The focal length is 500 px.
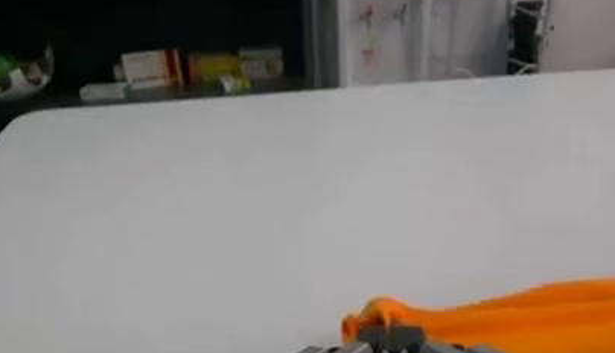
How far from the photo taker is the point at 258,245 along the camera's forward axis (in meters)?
0.36

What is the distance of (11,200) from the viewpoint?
1.437 ft

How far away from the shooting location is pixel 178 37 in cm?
180.9

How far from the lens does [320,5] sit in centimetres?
163.4

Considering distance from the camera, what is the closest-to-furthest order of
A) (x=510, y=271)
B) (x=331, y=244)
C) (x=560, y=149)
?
(x=510, y=271) → (x=331, y=244) → (x=560, y=149)

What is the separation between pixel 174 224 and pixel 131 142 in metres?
0.17

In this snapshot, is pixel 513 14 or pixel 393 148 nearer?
pixel 393 148

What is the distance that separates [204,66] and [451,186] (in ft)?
4.97

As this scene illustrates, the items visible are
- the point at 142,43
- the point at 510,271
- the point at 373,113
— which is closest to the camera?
the point at 510,271

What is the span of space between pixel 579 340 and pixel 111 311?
0.27 m

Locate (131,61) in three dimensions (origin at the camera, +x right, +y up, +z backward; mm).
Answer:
(-568, 371, -1738)

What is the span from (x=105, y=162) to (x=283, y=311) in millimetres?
275

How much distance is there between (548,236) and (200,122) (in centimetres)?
38.0

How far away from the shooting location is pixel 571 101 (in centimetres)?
56.8

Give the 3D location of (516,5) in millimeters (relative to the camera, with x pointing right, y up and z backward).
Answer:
(804, 656, -1882)

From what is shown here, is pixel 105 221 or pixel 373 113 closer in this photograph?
pixel 105 221

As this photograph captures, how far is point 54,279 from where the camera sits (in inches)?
13.41

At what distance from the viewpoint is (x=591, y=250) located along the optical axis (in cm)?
32.3

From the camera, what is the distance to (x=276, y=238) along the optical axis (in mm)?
363

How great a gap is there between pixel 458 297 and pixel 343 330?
0.250 feet

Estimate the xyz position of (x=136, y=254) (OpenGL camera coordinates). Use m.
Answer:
(-0.118, -0.055, -0.358)

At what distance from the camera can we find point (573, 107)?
54.9 centimetres

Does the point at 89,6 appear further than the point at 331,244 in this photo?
Yes
